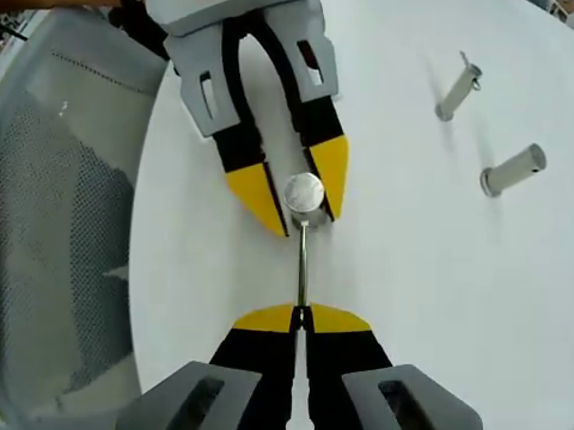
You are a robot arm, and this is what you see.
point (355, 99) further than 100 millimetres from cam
yes
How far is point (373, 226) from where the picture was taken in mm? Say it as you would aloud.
one hundred seventy-two millimetres
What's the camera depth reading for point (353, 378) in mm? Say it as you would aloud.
fifty-six millimetres
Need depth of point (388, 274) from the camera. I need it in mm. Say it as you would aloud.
one hundred sixty-five millimetres
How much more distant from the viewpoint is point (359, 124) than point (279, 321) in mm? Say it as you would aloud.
ninety-seven millimetres
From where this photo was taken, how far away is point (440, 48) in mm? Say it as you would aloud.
one hundred ninety-four millimetres
